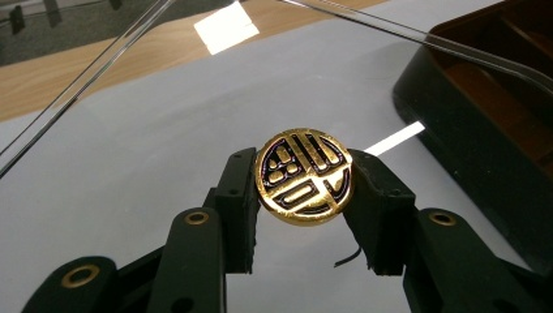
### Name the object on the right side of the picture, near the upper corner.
A dark open container

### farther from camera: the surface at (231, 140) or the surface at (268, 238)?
the surface at (231, 140)

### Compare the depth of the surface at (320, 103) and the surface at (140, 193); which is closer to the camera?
the surface at (140, 193)

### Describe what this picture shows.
A black two-fingered gripper holds a shiny patterned disc above a pale surface, with a dark open container nearby and clear panel edges along the top.

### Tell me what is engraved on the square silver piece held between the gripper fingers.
The piece between the fingers is actually round and gold, with a raised pattern of lines and small shapes on dark recesses.

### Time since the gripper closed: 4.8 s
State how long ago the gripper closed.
The gripper closed 4.8 s ago.

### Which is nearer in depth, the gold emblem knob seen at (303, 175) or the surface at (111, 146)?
the gold emblem knob seen at (303, 175)

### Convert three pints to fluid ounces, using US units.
48 fluid ounces

